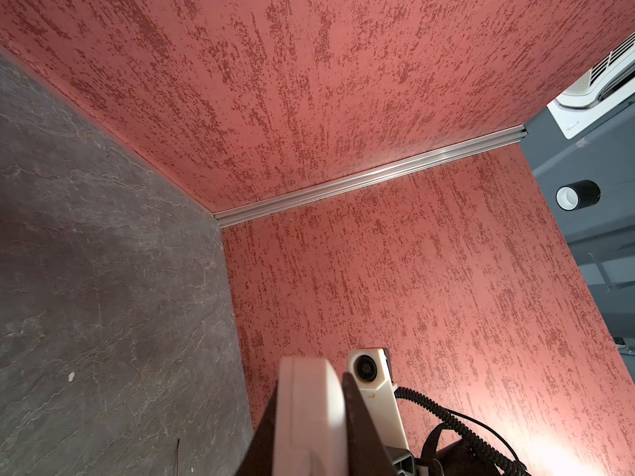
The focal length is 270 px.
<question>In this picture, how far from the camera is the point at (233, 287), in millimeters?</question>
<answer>~769 mm.</answer>
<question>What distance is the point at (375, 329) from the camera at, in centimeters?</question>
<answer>~73.0 cm.</answer>
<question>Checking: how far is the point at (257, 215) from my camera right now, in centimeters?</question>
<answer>~79.7 cm.</answer>
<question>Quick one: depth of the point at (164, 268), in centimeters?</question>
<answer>~42.5 cm.</answer>
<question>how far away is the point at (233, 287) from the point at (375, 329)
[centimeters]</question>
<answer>~41.2 cm.</answer>
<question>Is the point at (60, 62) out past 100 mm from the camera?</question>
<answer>Yep.</answer>
